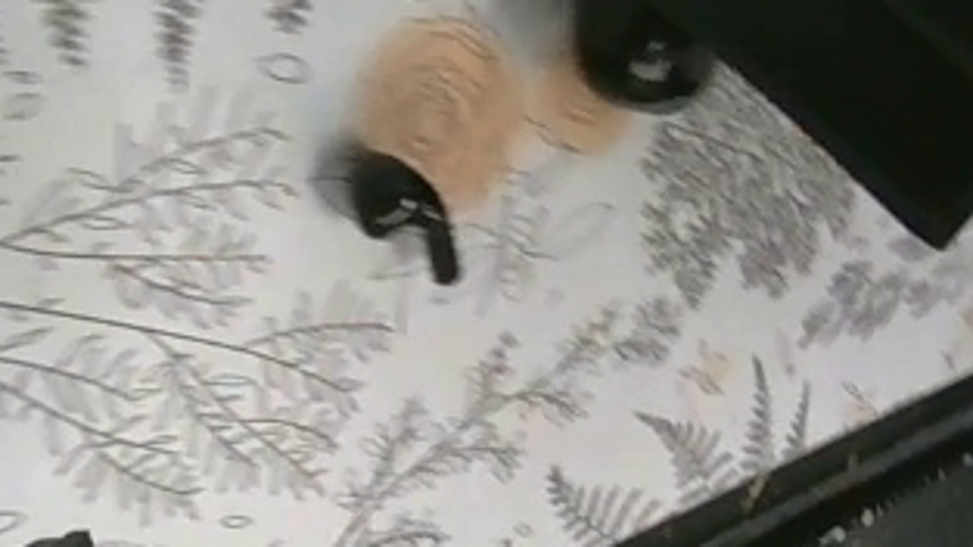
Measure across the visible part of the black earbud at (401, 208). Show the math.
Actual size ≈ 2.4 cm
Edge pixels: (349, 172), (456, 247)
Size in pixels = √((456 − 349)² + (247 − 172)²) = 131 px
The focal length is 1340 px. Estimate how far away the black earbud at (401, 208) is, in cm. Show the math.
Distance = focal length × actual size / size in pixels = 1340 × 2.4 / 131 = 24.5 cm
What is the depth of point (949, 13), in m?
0.203
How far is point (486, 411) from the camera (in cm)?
28.7
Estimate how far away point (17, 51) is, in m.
0.196
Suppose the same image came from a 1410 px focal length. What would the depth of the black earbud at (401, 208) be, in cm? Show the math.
Distance = focal length × actual size / size in pixels = 1410 × 2.4 / 131 = 25.8 cm
